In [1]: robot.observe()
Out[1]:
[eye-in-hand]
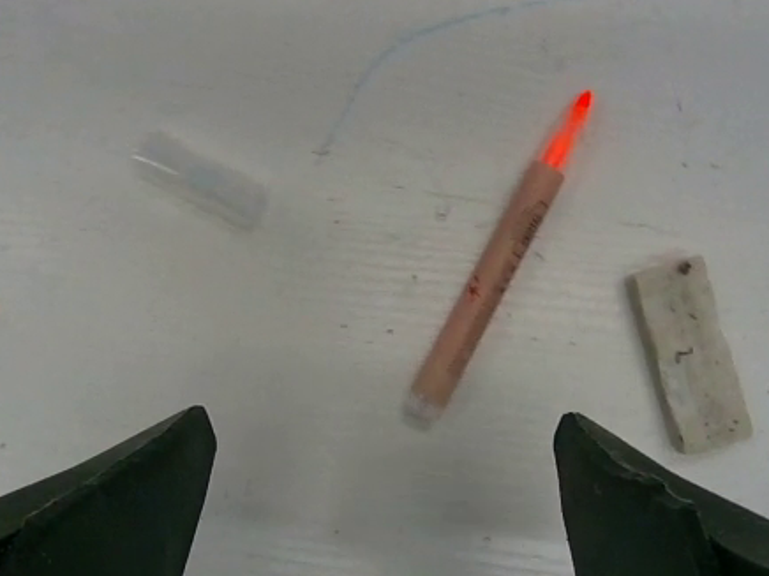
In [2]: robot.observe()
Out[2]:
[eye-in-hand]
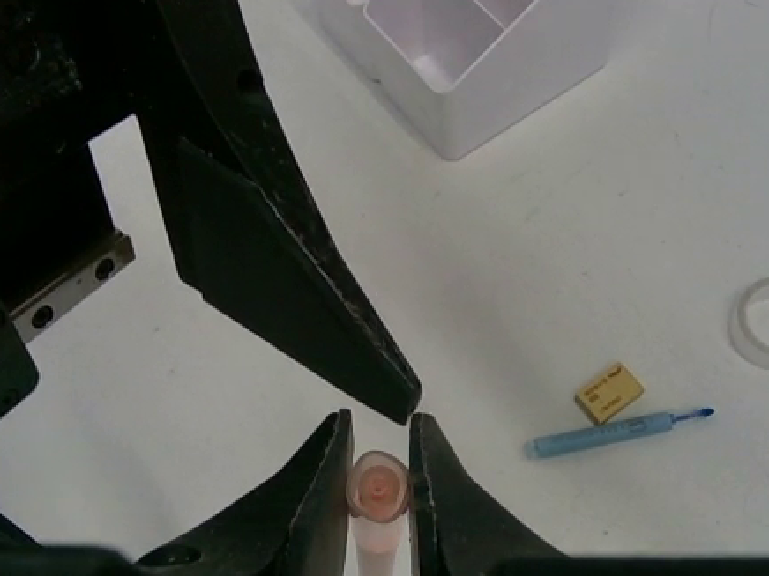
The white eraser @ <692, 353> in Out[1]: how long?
5.5cm
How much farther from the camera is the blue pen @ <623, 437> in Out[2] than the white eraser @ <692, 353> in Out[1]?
19.1cm
